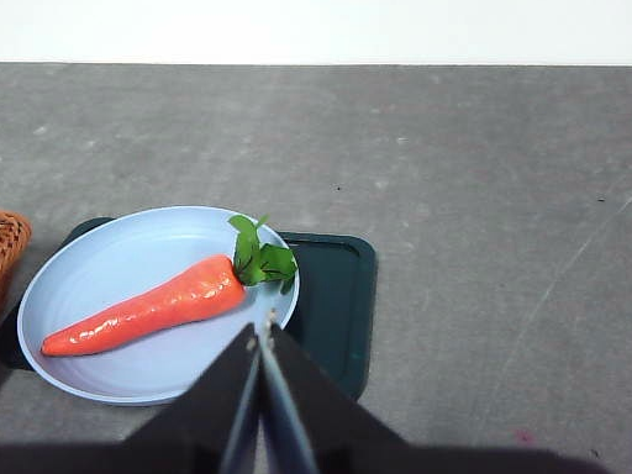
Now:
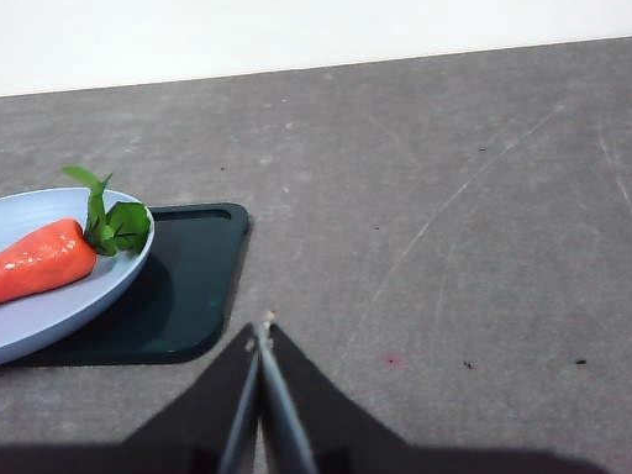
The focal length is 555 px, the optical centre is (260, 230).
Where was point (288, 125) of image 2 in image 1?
[400, 140]
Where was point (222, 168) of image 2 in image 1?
[339, 187]
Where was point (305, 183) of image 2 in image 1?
[424, 218]
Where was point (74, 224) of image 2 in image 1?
[228, 261]
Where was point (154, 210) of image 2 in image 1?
[284, 237]
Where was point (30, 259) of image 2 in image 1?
[192, 296]
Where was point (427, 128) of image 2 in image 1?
[544, 165]
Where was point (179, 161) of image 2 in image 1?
[295, 172]
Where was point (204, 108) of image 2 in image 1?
[310, 105]
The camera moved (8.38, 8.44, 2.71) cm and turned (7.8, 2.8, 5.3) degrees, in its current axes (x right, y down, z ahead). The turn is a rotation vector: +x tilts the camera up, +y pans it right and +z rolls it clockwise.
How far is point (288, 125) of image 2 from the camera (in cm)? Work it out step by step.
Match in image 1: (400, 140)
Lens distortion: small
Corrected for the turn = (400, 140) rotated by (-7.8, -2.8, -5.3) degrees = (365, 206)
Parallax in y = 206 - 125 = 81 px
Pixels from centre = 206 - 230 = -24 px
Depth = (focal length · move down - pixels from centre · move ahead) / parallax = (555 · 8.44 - (-24) · 2.71) / 81 = (4684.2 - (-65.04)) / 81 = 4749.24 / 81 = 58.6 cm
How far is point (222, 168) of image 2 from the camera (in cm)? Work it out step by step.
Match in image 1: (339, 187)
Lens distortion: small
Corrected for the turn = (339, 187) rotated by (-7.8, -2.8, -5.3) degrees = (311, 257)
Parallax in x = 311 - 222 = 89 px
Pixels from centre = 311 - 260 = 51 px
Depth = (focal length · move right - pixels from centre · move ahead) / parallax = (555 · 8.38 - 51 · 2.71) / 89 = (4650.9 - 138.21) / 89 = 4512.69 / 89 = 50.7 cm
